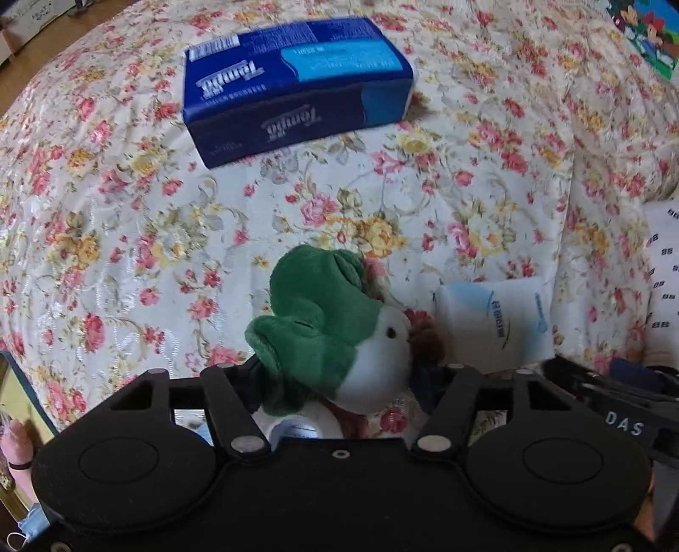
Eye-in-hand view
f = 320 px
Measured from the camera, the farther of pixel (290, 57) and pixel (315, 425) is pixel (290, 57).
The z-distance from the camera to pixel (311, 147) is 8.4 inches.
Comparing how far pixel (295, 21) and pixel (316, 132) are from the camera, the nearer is pixel (316, 132).
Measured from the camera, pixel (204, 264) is 7.2 inches away.
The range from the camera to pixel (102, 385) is 6.2 inches.
